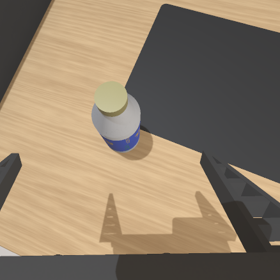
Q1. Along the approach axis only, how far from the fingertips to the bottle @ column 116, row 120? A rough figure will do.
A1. 8 cm.

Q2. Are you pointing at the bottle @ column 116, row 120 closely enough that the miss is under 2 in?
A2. Yes.

